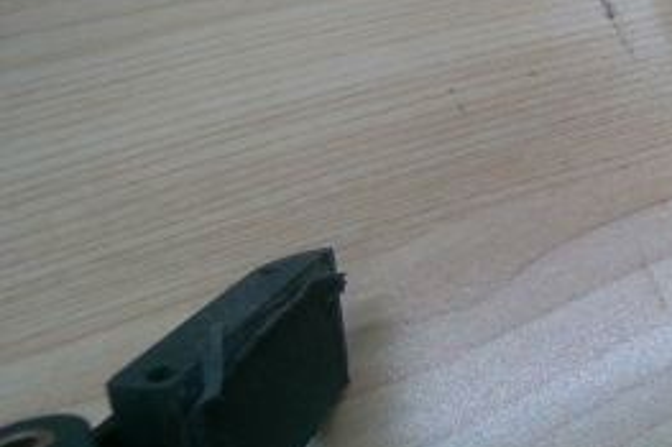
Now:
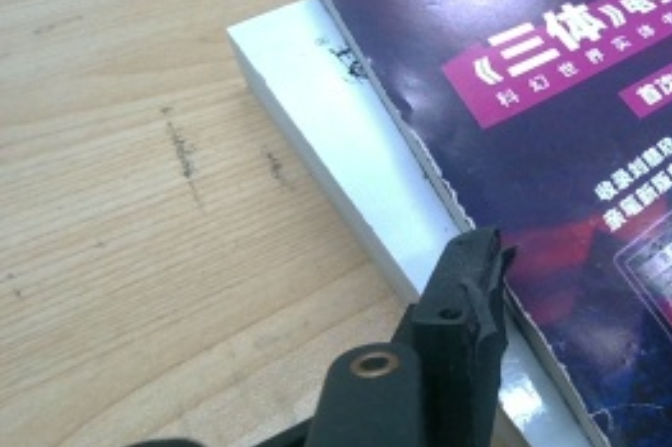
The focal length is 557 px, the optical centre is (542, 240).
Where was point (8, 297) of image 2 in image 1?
[453, 111]
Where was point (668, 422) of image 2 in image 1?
moved
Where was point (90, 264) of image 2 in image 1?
[526, 92]
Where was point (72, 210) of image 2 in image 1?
[500, 35]
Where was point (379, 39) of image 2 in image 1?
out of view
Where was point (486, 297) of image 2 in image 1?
on the gripper
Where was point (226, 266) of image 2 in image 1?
[668, 119]
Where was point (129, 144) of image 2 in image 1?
out of view
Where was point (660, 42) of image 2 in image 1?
out of view
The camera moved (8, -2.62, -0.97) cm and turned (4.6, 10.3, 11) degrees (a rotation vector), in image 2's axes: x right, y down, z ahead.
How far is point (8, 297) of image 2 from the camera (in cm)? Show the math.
Match in image 1: (453, 111)
Lens distortion: small
With the camera's turn undone = (453, 111) rotated by (-4.6, -10.3, -11) degrees = (329, 182)
Parallax in x = 329 - 8 = 321 px
Pixels from centre = 329 - 542 = -213 px
Depth = (focal length * move right - pixels from centre * move ahead) / parallax = (557 * 8 - (-213) * (-0.97)) / 321 = (4456 - 206.61) / 321 = 4249.39 / 321 = 13.2 cm
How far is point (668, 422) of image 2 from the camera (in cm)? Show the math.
Match in image 1: it moved, so can't triangulate
Depth by eye ~ 8.7 cm
